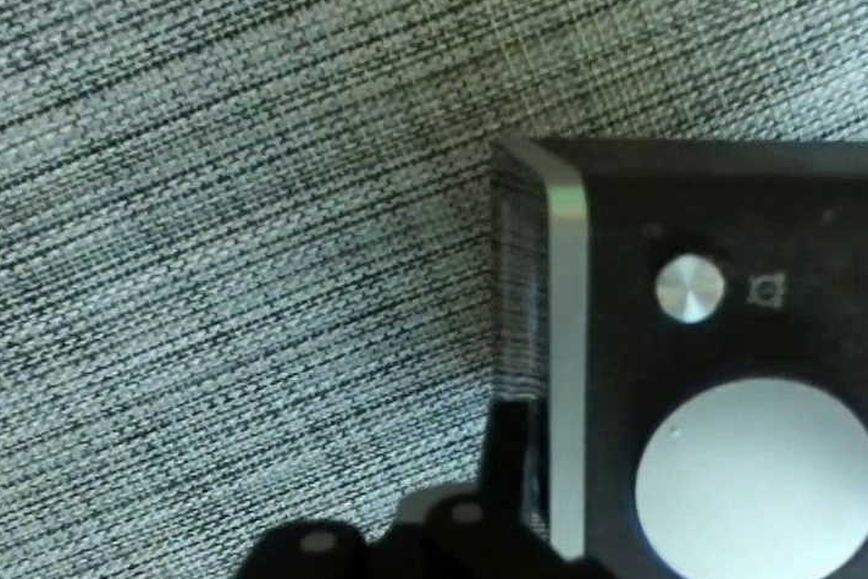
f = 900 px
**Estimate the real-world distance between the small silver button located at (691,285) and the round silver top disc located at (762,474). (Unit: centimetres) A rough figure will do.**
3cm.

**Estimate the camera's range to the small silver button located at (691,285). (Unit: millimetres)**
137mm.

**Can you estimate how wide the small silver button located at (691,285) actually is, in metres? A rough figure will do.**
0.01m.

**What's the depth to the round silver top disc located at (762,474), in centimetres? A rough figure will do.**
14cm.

